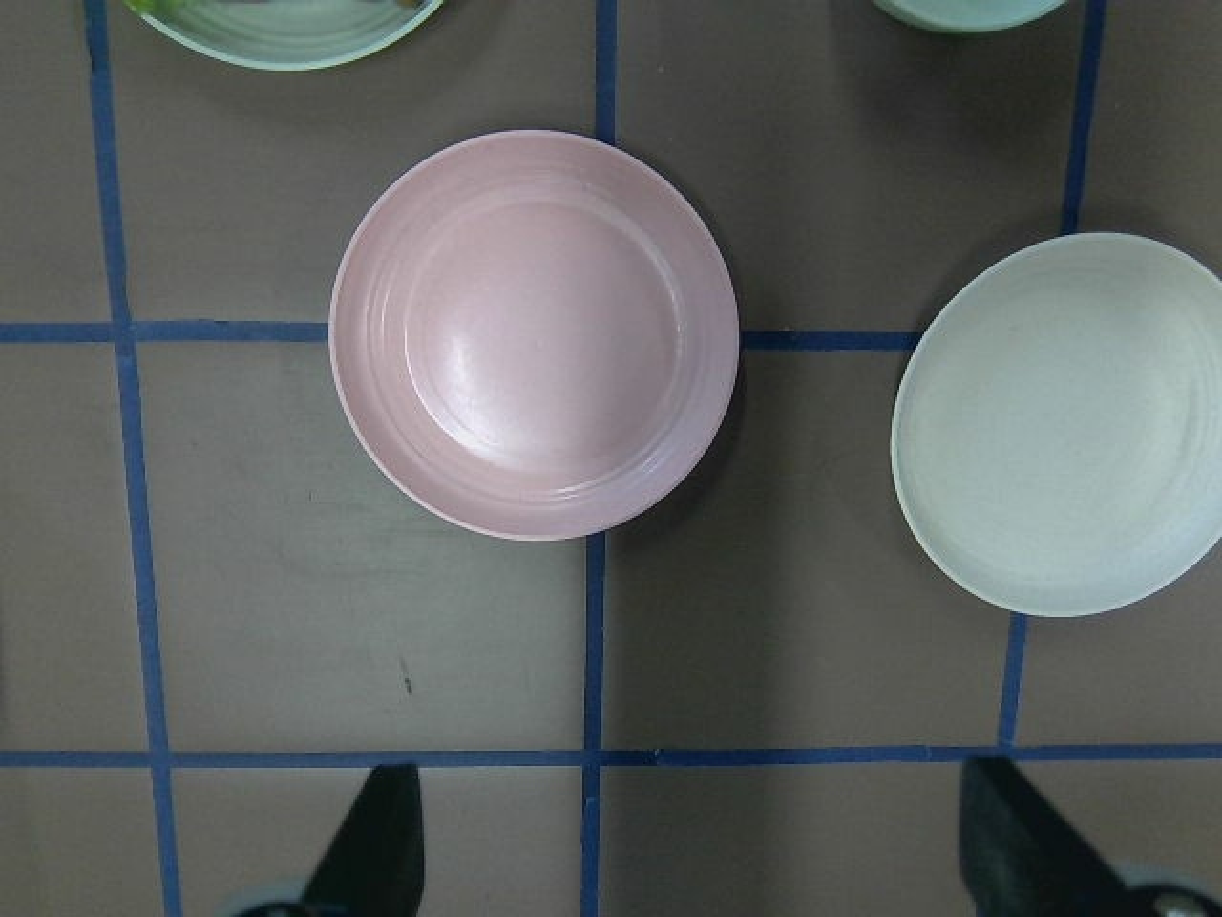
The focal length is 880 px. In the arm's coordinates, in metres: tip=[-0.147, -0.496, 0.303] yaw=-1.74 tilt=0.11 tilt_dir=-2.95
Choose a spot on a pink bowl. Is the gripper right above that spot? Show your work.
Pink bowl: at (537, 316)
Going straight down, the gripper lands at: (615, 445)
Error right in the picture ≈ -0.040 m
Error up in the picture ≈ 0.067 m
Picture right, in the arm's axes = (cos(yaw), sin(yaw)) = (cos(-1.74), sin(-1.74)) = (-0.168, -0.986)
Picture up, in the arm's axes = (-sin(yaw), cos(yaw)) = (0.986, -0.168)
Move = error right × picture right + error up × picture up = -0.040 × (-0.168, -0.986) + 0.067 × (0.986, -0.168) = (0.073, 0.028) m
Target = tip + move = (-0.147, -0.496) + (0.073, 0.028) = (-0.074, -0.468) m
Length of the move = √(0.073² + 0.028²) = 0.078 m
Lined up (within 0.02 m)? 0.078 ≥ 0.02, so no
